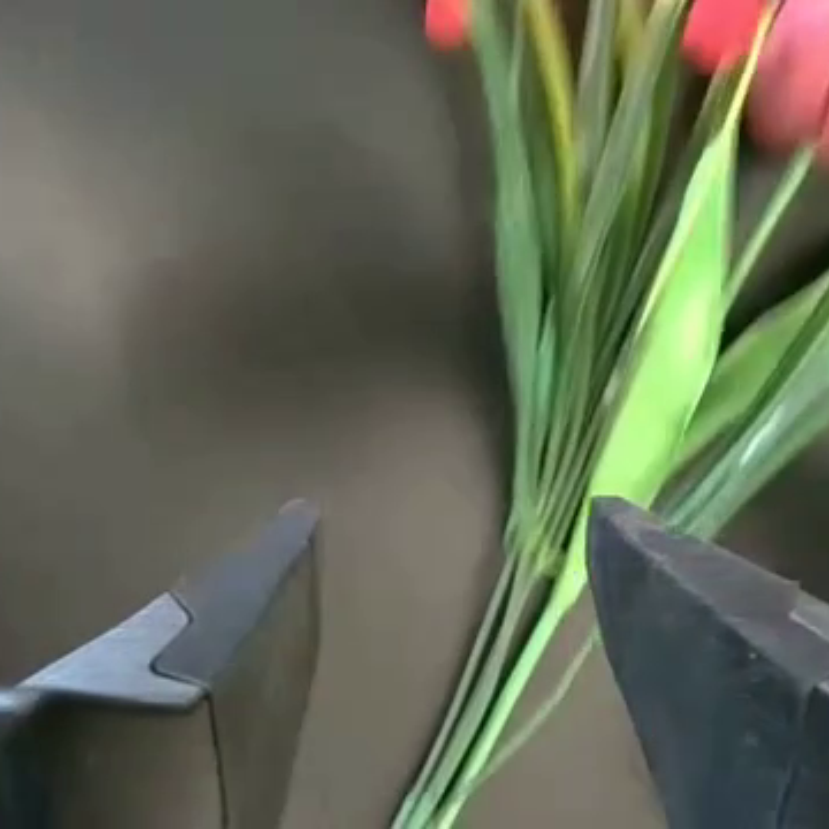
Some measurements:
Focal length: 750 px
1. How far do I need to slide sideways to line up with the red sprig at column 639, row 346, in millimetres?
Just about 42 millimetres to the right.
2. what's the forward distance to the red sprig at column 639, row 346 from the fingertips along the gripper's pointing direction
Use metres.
Around 0.063 metres to go.
